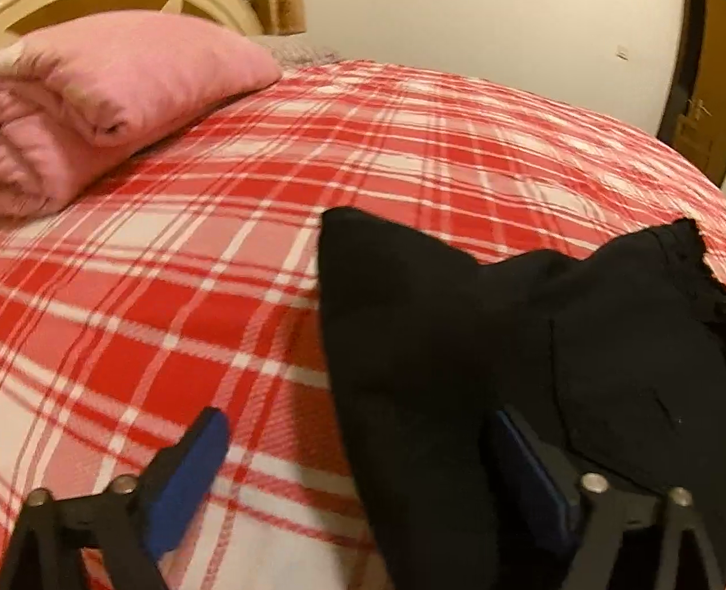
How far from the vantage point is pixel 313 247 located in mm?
205

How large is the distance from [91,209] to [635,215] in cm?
58.4

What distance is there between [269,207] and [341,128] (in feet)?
0.700

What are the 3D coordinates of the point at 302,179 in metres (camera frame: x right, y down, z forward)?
(-0.049, -0.095, 0.272)

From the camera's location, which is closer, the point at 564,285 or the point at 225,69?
the point at 564,285

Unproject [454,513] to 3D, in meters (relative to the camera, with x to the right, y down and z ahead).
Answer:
(0.026, 0.060, 0.080)

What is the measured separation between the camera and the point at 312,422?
0.414ft

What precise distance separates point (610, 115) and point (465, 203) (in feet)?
7.916

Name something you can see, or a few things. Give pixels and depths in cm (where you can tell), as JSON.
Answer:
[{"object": "plaid bedspread", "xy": [139, 280], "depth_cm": 17.4}, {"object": "rolled pink blanket", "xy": [81, 109]}, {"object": "pants", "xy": [566, 360]}]

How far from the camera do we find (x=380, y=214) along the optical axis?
0.786ft

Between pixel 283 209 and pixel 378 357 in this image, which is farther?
pixel 283 209

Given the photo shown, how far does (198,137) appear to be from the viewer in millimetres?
367

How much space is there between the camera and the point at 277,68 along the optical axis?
2.004 feet

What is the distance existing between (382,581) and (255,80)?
2.198 ft

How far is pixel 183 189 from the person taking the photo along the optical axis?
0.257 meters

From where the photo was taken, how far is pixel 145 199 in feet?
0.803

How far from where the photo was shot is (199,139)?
0.361 metres

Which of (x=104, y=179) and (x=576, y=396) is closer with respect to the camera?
(x=576, y=396)
